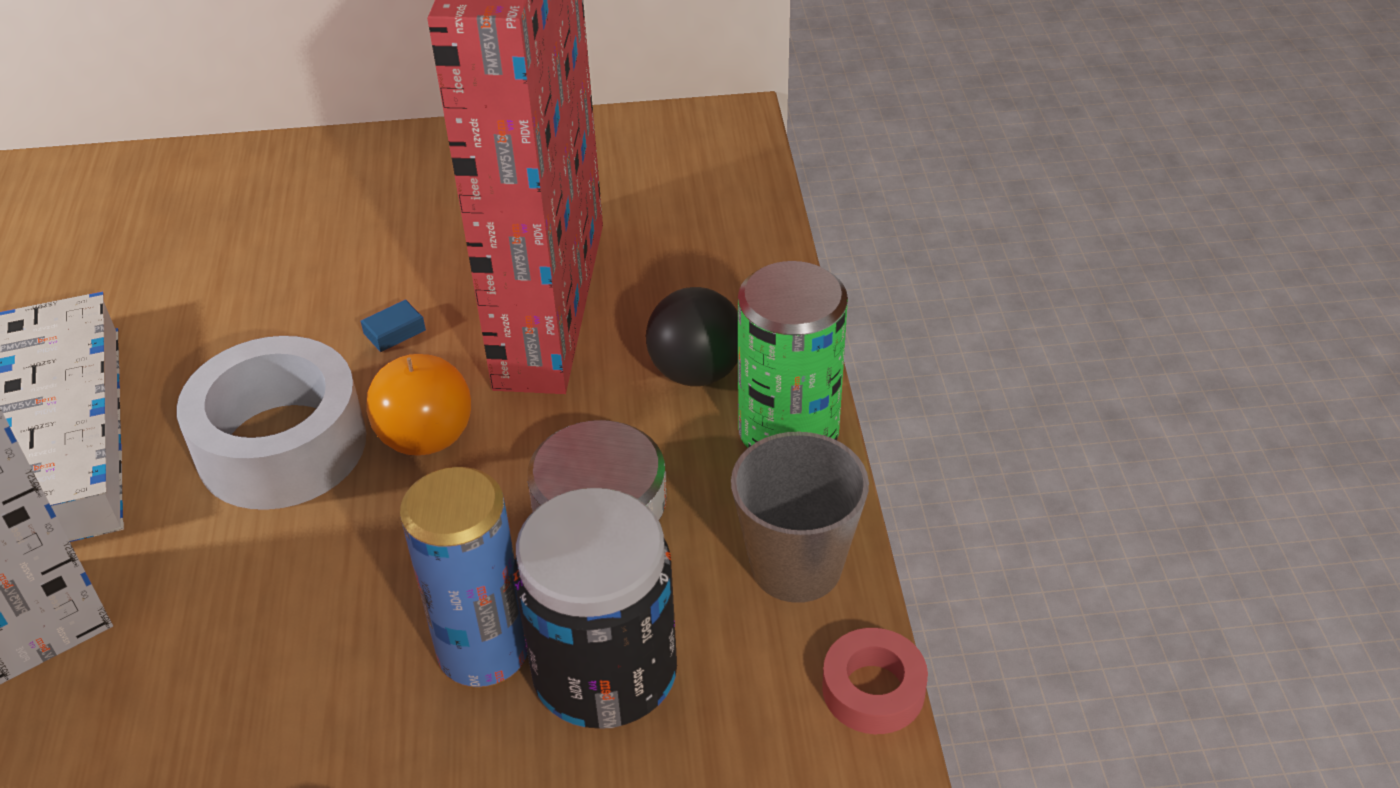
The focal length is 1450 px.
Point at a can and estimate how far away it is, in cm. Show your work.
Location: (790, 351)
Opposite edges: (738, 355), (843, 355)
Span in the image = 843 − 738 = 105 px
Real span ≈ 6.4 cm
Distance = focal length × real span / span in the image = 1450 × 6.4 / 105 = 88.4 cm
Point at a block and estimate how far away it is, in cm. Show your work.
Location: (393, 325)
Opposite edges: (368, 337), (418, 313)
Span in the image = √((418 − 368)² + (337 − 313)²) = 55 px
Real span ≈ 3.9 cm
Distance = focal length × real span / span in the image = 1450 × 3.9 / 55 = 102.8 cm
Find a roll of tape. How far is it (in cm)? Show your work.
Location: (869, 706)
Opposite edges: (871, 733), (878, 628)
Span in the image = √((878 − 871)² + (733 − 628)²) = 105 px
Real span ≈ 6.0 cm
Distance = focal length × real span / span in the image = 1450 × 6.0 / 105 = 82.9 cm
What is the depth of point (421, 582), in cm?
76.1
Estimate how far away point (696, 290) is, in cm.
95.8
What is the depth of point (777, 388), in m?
0.88
